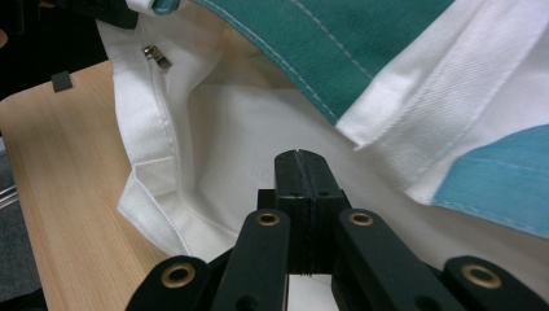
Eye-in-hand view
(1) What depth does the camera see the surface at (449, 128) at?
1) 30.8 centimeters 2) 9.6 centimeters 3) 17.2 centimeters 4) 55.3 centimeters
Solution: 2
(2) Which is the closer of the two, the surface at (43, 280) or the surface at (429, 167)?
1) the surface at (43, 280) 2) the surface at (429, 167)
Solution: 2
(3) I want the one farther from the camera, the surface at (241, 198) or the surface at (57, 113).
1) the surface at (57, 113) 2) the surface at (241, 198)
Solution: 1
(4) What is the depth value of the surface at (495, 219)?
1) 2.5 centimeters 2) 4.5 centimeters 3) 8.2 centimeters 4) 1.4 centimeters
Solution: 3
